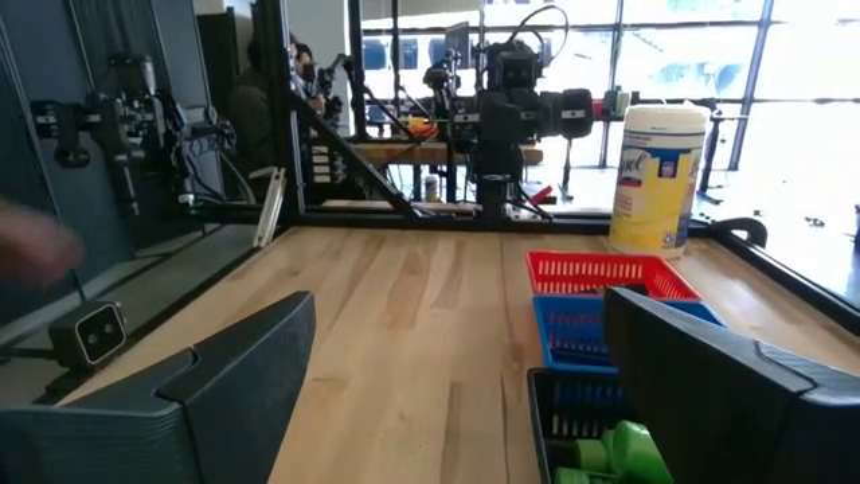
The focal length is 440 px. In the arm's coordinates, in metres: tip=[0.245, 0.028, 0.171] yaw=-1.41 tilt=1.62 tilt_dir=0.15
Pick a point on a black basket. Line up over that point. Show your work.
Black basket: at (581, 404)
Where the gripper would land: below the picture
Gap right in the picture: about 0.092 m
Gap up in the picture: about 0.160 m
Picture right, in the arm's axes = (cos(yaw), sin(yaw)) = (cos(-1.41), sin(-1.41)) = (0.160, -0.987)
Picture up, in the arm's axes = (-sin(yaw), cos(yaw)) = (0.987, 0.160)
Move = gap right * picture right + gap up * picture up = 0.092 * (0.160, -0.987) + 0.160 * (0.987, 0.160) = (0.173, -0.065) m
Target = tip + move = (0.245, 0.028) + (0.173, -0.065) = (0.418, -0.037) m
Distance to move = sqrt(0.173^2 + (-0.065)^2) = 0.185 m
Lined up already (within 0.02 m)? 0.185 >= 0.02, so no
